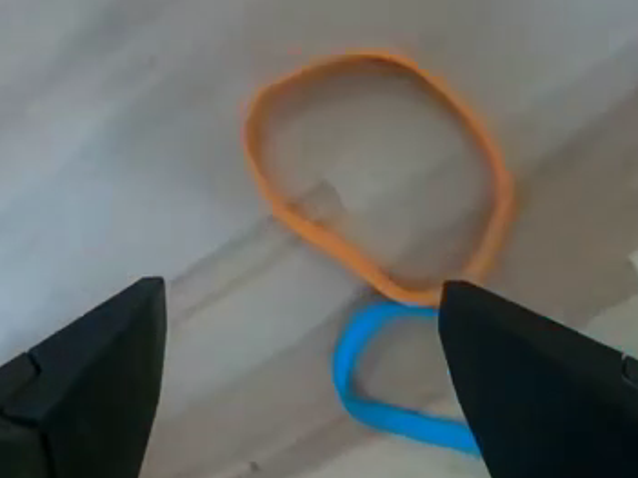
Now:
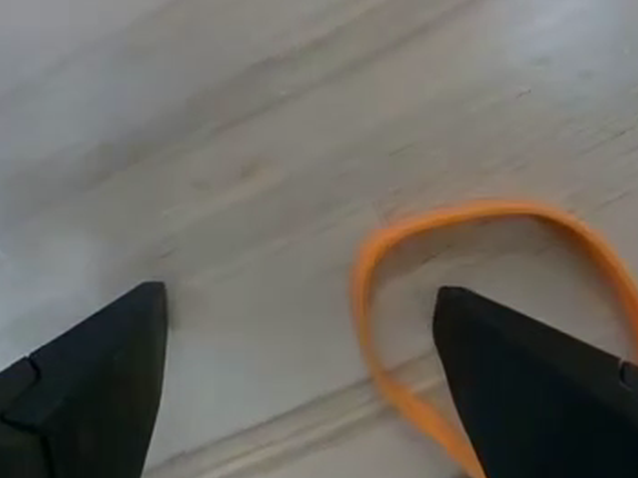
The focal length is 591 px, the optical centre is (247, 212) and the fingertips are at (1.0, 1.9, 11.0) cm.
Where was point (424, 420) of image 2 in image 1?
[329, 245]
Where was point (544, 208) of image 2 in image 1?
[378, 52]
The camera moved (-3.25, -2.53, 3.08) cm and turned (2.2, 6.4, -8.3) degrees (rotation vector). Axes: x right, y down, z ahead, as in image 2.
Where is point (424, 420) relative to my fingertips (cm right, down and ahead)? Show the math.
Match in image 1: (329, 245)
Lens distortion: small
With the camera's turn undone = (329, 245) rotated by (-2.2, -6.4, 8.3) degrees = (256, 274)
Shift in x = 256 - 424 = -168 px
Pixels from centre = 256 - 247 = 9 px
Depth = (focal length · move right - pixels from centre · move ahead) / shift = (591 · (-3.25) - 9 · 3.08) / (-168) = (-1920.75 - 27.72) / (-168) = -1948.47 / (-168) = 11.6 cm
Right of the camera = (x - centre x) · depth / focal length = (424 - 247) · 11.6 / 591 = 3.5 cm
Down from the camera = (y - centre y) · depth / focal length = (420 - 212) · 11.6 / 591 = 4.1 cm
Offset = (right, down, depth) - fingertips = (3.5, 4.1, 11.6) - (1.0, 1.9, 11.0) = (2.5, 2.2, 0.6) cm
Between the fingers? no
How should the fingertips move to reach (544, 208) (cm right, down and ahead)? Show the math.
Match in image 1: (378, 52)
Lens distortion: small
With the camera's turn undone = (378, 52) rotated by (-2.2, -6.4, 8.3) degrees = (329, 94)
Shift in x = 329 - 544 = -215 px
Pixels from centre = 329 - 247 = 82 px
Depth = (focal length · move right - pixels from centre · move ahead) / shift = (591 · (-3.25) - 82 · 3.08) / (-215) = (-1920.75 - 252.56) / (-215) = -2173.31 / (-215) = 10.1 cm
Right of the camera = (x - centre x) · depth / focal length = (544 - 247) · 10.1 / 591 = 5.1 cm
Down from the camera = (y - centre y) · depth / focal length = (208 - 212) · 10.1 / 591 = -0.1 cm
Offset = (right, down, depth) - fingertips = (5.1, -0.1, 10.1) - (1.0, 1.9, 11.0) = (4.1, -2.0, -0.9) cm
Between the fingers? no
